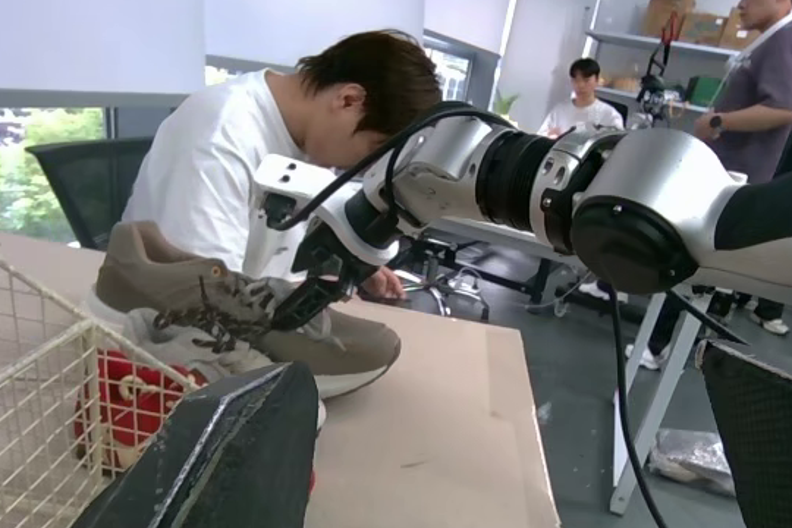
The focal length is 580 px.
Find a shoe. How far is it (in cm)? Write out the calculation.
Position in the image: (145, 273)
Endpoints: (103, 263), (372, 380)
Size in the image = √((372 − 103)² + (380 − 263)²) = 293 px
Actual size ≈ 22.7 cm
Distance = focal length × actual size ÷ size in the image = 580 × 22.7 ÷ 293 = 44.9 cm
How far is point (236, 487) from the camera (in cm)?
6.6
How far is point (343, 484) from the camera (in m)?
0.384
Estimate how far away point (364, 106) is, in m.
0.888
